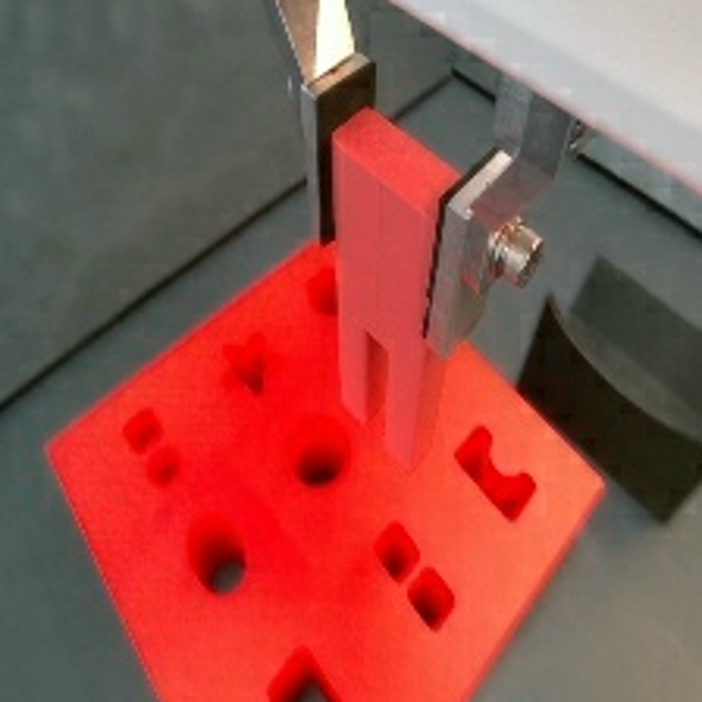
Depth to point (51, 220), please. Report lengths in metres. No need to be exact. 0.37
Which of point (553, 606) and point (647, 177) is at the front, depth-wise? point (553, 606)
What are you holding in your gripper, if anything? A red two-pronged piece
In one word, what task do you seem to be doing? Insertion
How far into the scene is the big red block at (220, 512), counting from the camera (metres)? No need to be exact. 0.26
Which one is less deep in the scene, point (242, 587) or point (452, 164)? point (242, 587)
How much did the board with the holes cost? I can't tell what the board cost from a photo.
